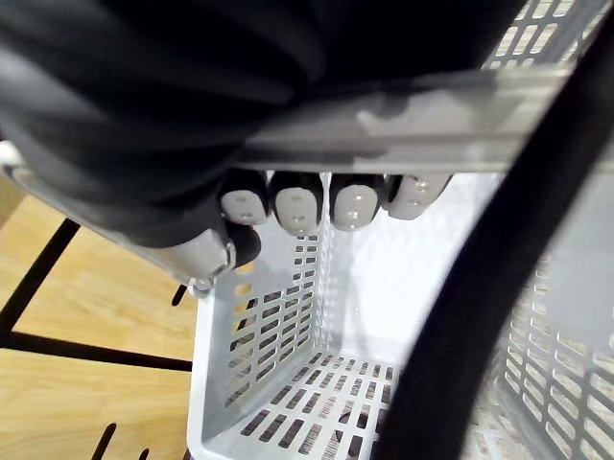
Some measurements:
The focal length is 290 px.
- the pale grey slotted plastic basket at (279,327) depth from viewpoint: 11.4 inches
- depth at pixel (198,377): 8.0 inches
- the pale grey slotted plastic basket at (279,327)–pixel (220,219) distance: 8.7 inches
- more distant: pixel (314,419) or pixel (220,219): pixel (314,419)
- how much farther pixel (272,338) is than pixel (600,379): 3.7 inches
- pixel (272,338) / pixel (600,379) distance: 9.5 inches
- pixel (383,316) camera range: 14.1 inches
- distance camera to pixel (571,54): 8.1 inches
